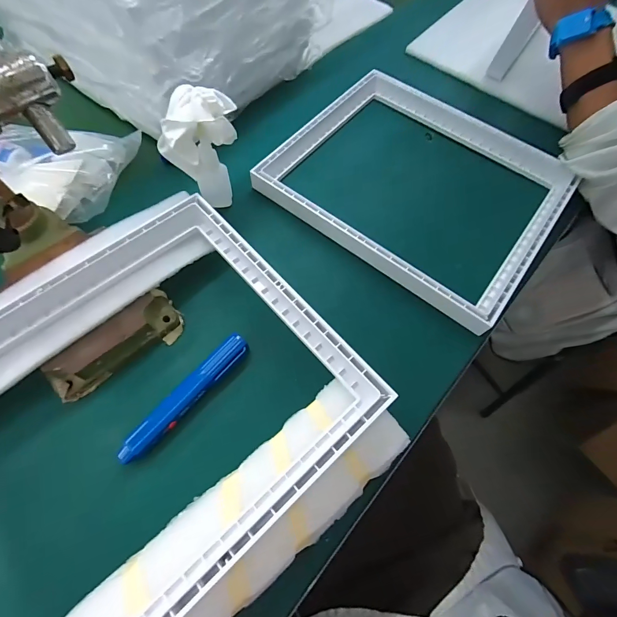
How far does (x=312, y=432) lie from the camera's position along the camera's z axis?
27.6cm

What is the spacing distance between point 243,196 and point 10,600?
1.388 feet

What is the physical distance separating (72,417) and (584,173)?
608 mm

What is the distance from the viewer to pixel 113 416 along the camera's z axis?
0.321m

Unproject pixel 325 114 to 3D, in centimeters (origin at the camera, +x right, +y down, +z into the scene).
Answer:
(2.3, -26.0, 46.0)

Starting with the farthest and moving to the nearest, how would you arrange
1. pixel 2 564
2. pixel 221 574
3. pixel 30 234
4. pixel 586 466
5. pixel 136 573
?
1. pixel 586 466
2. pixel 30 234
3. pixel 2 564
4. pixel 136 573
5. pixel 221 574

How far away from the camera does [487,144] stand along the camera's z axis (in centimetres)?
46.3

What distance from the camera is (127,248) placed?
1.087 feet

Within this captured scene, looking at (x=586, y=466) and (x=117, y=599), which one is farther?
(x=586, y=466)

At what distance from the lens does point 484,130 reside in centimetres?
45.8

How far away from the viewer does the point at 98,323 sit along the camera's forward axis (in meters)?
0.321

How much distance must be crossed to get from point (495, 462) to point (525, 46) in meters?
0.934

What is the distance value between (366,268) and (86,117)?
18.55 inches

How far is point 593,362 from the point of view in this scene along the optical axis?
74.0 centimetres

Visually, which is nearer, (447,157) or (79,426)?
(79,426)

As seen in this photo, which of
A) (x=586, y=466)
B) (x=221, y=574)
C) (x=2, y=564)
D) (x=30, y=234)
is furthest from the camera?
(x=586, y=466)

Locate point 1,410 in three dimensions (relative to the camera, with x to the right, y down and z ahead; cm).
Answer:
(-27.7, 9.2, 31.0)

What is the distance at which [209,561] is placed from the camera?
0.234m

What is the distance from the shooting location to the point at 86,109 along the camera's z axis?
501mm

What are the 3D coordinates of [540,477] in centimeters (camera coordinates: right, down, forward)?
(57.7, 42.0, 85.4)

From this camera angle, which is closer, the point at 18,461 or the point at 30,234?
the point at 18,461

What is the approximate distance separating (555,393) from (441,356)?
691 millimetres

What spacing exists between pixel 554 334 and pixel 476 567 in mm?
458
